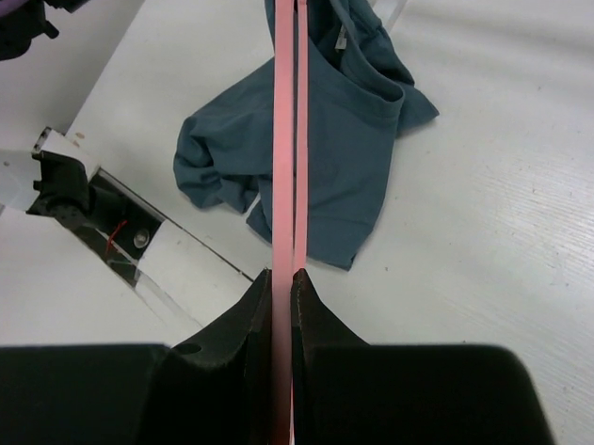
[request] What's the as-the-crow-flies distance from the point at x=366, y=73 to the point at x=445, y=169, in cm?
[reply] 13.8 cm.
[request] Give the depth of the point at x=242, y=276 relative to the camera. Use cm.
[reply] 49.2 cm.
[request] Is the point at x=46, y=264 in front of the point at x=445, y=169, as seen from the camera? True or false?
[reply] False.
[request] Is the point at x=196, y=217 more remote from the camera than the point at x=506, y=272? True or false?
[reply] True.
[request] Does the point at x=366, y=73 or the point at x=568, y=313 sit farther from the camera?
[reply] The point at x=366, y=73.
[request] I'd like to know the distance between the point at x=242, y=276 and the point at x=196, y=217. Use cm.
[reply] 12.3 cm.
